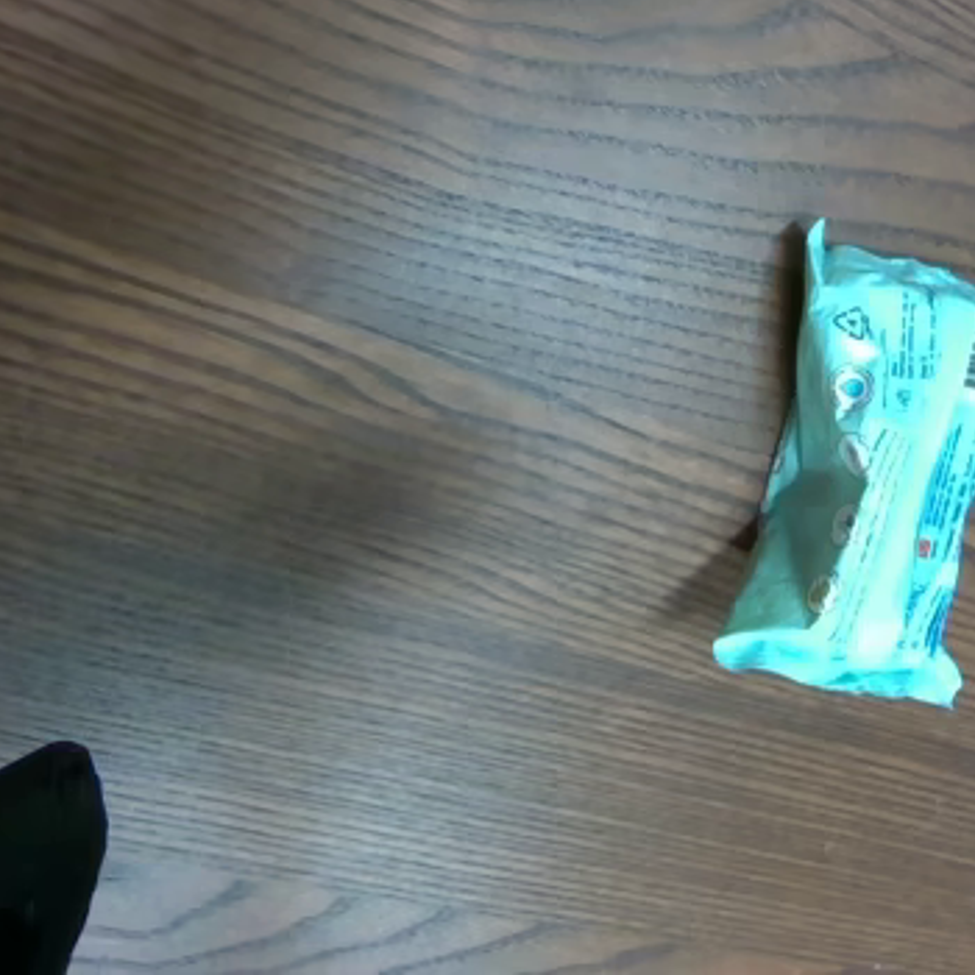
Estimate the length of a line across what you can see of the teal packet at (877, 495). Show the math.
Real size ≈ 12.2 cm
Edge pixels: (833, 689), (930, 269)
Size in the image = √((930 - 833)² + (689 - 269)²) = 431 px
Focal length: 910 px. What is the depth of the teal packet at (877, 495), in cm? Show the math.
Distance = focal length × real size / size in the image = 910 × 12.2 / 431 = 25.8 cm
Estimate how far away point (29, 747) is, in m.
0.238
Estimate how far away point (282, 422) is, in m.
0.235
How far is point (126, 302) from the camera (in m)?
0.220
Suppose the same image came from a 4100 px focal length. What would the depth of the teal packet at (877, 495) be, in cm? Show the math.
Distance = focal length × real size / size in the image = 4100 × 12.2 / 431 = 116.1 cm
